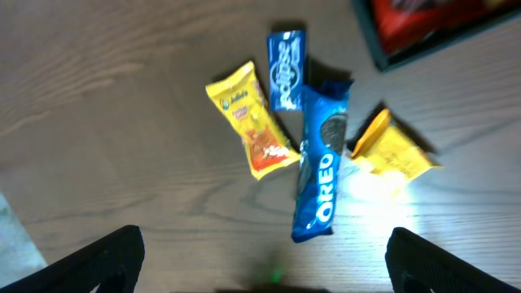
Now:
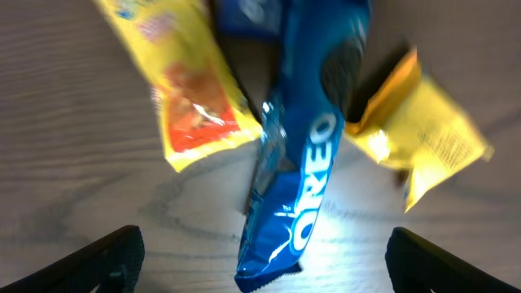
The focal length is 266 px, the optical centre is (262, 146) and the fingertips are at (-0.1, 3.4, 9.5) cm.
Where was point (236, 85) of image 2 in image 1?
[284, 135]
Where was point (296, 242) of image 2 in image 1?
[321, 218]
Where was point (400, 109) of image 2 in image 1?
[374, 145]
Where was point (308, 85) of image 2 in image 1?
[315, 139]
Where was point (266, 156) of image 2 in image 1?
[303, 171]
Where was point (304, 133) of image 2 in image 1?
[317, 163]
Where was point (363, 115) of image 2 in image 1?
[355, 148]
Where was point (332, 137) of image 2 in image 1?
[332, 164]
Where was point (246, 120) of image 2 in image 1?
[290, 152]
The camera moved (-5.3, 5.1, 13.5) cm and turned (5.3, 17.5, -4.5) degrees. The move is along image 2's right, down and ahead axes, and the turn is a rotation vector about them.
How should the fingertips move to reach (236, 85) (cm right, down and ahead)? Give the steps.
Match in image 1: (284, 135)
Lens distortion: small
Corrected for the turn = (284, 135) rotated by (-5.3, -17.5, 4.5) degrees = (202, 158)
Parallax in y = 158 - 85 = 73 px
Pixels from centre = 158 - 146 = 12 px
Depth = (focal length × move down - pixels from centre × move ahead) / parallax = (266 × 5.1 - 12 × 13.5) / 73 = (1356.6 - 162) / 73 = 1194.6 / 73 = 16.4 cm
Right of the camera = (x - centre x) × depth / focal length = (236 - 262) × 16.4 / 266 = -1.6 cm
Down from the camera = (y - centre y) × depth / focal length = (85 - 146) × 16.4 / 266 = -3.8 cm
Offset = (right, down, depth) - fingertips = (-1.6, -3.8, 16.4) - (-0.1, 3.4, 9.5) = (-1.5, -7.2, 6.9) cm
Would the fingertips close on that exact spot? no
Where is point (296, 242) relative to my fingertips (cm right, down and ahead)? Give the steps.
Match in image 1: (321, 218)
Lens distortion: small
Corrected for the turn = (321, 218) rotated by (-5.3, -17.5, 4.5) degrees = (232, 245)
Parallax in x = 232 - 296 = -64 px
Pixels from centre = 232 - 262 = -30 px
Depth = (focal length × move right - pixels from centre × move ahead) / parallax = (266 × (-5.3) - (-30) × 13.5) / (-64) = (-1409.8 - (-405)) / (-64) = -1004.8 / (-64) = 15.7 cm
Right of the camera = (x - centre x) × depth / focal length = (296 - 262) × 15.7 / 266 = 2.0 cm
Down from the camera = (y - centre y) × depth / focal length = (242 - 146) × 15.7 / 266 = 5.7 cm
Offset = (right, down, depth) - fingertips = (2.0, 5.7, 15.7) - (-0.1, 3.4, 9.5) = (2.1, 2.3, 6.2) cm
Would the fingertips close on that exact spot? no
